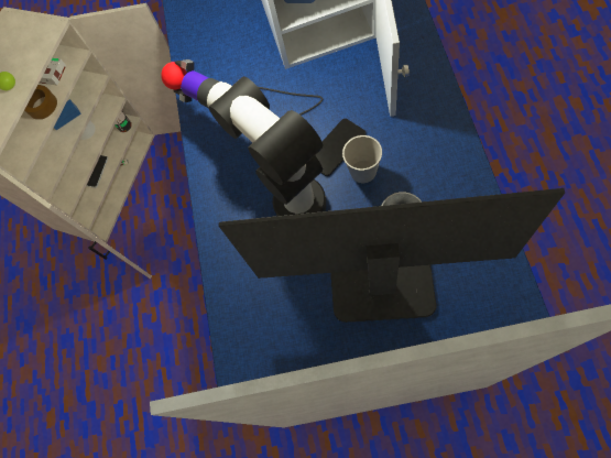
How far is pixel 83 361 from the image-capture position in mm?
2222

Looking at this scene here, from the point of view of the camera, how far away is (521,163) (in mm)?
2293

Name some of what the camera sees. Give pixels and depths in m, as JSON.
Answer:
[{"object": "phone", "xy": [336, 145], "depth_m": 1.374}, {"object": "monitor", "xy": [382, 242], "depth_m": 0.983}, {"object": "cup", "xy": [362, 157], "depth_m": 1.345}]

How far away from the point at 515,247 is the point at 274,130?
0.491 m

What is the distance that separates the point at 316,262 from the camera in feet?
3.522

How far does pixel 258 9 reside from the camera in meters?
1.567

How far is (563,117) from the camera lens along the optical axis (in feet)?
7.681

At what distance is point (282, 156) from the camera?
0.996 meters

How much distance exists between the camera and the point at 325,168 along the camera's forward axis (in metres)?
1.355

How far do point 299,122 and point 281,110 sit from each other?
452 millimetres

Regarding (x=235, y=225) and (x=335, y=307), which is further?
(x=335, y=307)

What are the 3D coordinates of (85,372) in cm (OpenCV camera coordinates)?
(-90.7, 59.3, 220.5)

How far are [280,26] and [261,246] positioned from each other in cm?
65.4

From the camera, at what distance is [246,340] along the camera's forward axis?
4.069ft

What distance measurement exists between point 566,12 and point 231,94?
1.951 metres

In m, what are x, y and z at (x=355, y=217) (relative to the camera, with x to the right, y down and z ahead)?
(0.076, -0.018, 0.862)

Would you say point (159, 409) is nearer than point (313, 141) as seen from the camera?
Yes

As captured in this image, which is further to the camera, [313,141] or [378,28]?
[378,28]
